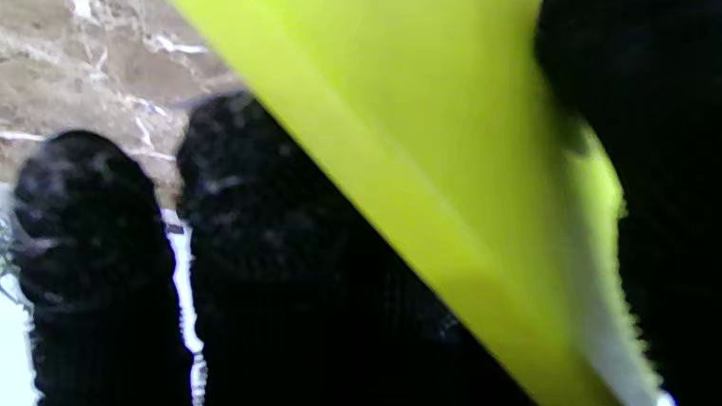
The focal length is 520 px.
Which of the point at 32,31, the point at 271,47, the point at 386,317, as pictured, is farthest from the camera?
the point at 32,31

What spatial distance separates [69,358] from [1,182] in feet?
1.123

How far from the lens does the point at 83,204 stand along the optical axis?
78 mm

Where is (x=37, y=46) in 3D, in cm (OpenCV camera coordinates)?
(-16.9, -8.1, 26.8)

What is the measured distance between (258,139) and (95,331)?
43 mm

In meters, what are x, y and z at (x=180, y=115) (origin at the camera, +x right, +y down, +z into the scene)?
(-0.119, -0.057, 0.340)

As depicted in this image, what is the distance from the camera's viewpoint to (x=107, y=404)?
0.269 ft

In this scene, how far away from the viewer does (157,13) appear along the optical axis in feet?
0.866

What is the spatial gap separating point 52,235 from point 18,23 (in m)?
0.232

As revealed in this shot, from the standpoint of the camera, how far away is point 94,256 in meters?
0.081

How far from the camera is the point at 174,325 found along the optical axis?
9.1 centimetres

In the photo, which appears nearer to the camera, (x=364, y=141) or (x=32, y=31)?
(x=364, y=141)

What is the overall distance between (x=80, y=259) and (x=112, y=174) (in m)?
0.015

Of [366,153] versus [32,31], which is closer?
[366,153]

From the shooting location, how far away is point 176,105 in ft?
1.087

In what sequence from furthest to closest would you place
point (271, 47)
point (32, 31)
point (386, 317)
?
1. point (32, 31)
2. point (386, 317)
3. point (271, 47)

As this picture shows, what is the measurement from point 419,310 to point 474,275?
0.017 m

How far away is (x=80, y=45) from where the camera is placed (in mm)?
272

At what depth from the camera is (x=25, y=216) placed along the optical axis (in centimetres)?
7.8

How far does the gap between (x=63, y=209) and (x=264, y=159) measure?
0.105ft

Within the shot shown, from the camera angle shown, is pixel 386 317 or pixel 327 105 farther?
pixel 386 317

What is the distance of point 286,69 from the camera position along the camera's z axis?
6.4cm

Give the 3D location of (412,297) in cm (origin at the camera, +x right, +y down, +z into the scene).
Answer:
(0.8, 1.5, 8.3)
